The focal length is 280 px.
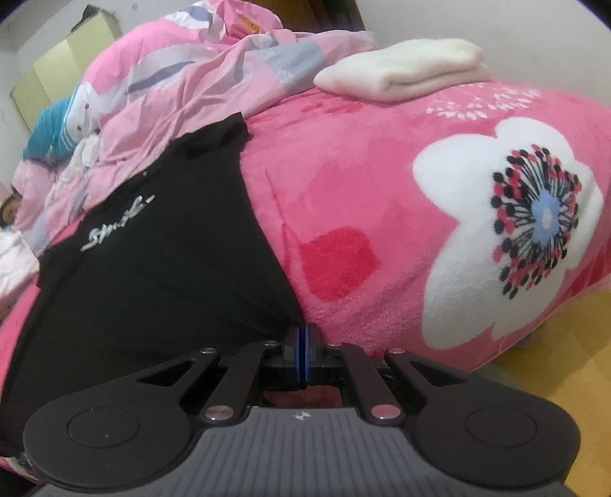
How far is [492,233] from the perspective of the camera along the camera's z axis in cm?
16.4

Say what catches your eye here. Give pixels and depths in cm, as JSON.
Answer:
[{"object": "folded white towel", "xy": [405, 73], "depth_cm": 30.7}, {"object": "T-shirt", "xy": [153, 275], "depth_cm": 23.0}, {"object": "crumpled pink quilt", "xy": [191, 84], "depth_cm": 56.4}]

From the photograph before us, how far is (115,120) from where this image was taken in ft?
2.024

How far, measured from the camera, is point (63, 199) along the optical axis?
670mm

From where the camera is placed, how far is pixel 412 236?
172 millimetres

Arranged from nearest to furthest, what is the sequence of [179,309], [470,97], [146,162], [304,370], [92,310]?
[304,370] < [179,309] < [92,310] < [470,97] < [146,162]

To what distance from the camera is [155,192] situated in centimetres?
41.7

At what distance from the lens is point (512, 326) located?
0.200m

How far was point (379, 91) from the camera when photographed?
31.8 centimetres

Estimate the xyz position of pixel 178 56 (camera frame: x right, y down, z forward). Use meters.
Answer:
(-0.378, -0.628, 0.638)

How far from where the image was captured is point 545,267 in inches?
6.89

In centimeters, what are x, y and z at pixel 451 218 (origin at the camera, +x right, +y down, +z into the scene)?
(9.8, -3.0, 17.0)

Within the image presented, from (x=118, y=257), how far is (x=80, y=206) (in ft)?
1.789

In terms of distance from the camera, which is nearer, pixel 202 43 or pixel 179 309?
pixel 179 309

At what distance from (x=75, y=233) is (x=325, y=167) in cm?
56.5

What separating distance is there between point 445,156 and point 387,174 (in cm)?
5.4

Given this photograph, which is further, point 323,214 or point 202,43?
point 202,43

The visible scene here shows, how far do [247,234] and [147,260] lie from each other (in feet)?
0.385
